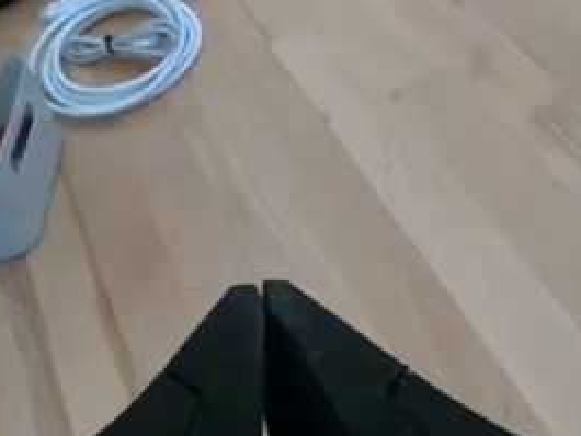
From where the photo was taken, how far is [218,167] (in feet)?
1.649

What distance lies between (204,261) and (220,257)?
0.42 inches

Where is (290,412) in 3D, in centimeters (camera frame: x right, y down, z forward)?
(0.0, 2.3, 8.5)

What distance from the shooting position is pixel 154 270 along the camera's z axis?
466mm

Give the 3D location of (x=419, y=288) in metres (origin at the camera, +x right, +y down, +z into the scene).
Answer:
(0.073, 0.040, 0.430)

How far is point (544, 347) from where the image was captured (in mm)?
400

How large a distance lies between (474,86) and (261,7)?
0.623ft

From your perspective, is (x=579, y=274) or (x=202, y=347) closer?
(x=202, y=347)

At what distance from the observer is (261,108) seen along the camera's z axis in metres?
0.524

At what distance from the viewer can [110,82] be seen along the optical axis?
0.568m

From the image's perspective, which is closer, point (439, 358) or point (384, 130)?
point (439, 358)

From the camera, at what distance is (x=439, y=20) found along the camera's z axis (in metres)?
0.539

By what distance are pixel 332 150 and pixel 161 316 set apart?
16.2 centimetres

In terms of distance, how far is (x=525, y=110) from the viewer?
0.483 meters

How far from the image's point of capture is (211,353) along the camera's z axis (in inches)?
3.08

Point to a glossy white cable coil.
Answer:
(119,49)

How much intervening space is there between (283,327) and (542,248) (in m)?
0.371

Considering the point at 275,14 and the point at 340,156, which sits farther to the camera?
the point at 275,14
